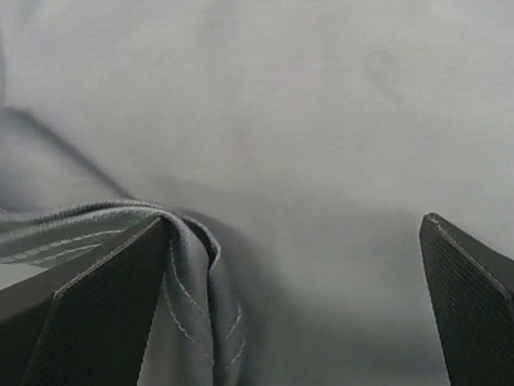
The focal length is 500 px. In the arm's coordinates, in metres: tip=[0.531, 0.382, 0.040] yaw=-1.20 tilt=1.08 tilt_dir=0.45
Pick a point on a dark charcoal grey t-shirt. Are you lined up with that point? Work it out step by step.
Dark charcoal grey t-shirt: at (313, 53)
Spot straight below the gripper: (299, 231)
Error right in the picture: about 0.006 m
Error up in the picture: about 0.061 m
Picture right, in the arm's axes = (cos(yaw), sin(yaw)) = (cos(-1.20), sin(-1.20)) = (0.362, -0.932)
Picture up, in the arm's axes = (-sin(yaw), cos(yaw)) = (0.932, 0.362)
Move = error right * picture right + error up * picture up = 0.006 * (0.362, -0.932) + 0.061 * (0.932, 0.362) = (0.059, 0.016) m
New position = tip + move = (0.531, 0.382) + (0.059, 0.016) = (0.590, 0.398) m
Distance to move = sqrt(0.059^2 + 0.016^2) = 0.061 m
Lined up (within 0.02 m)? 0.061 >= 0.02, so no
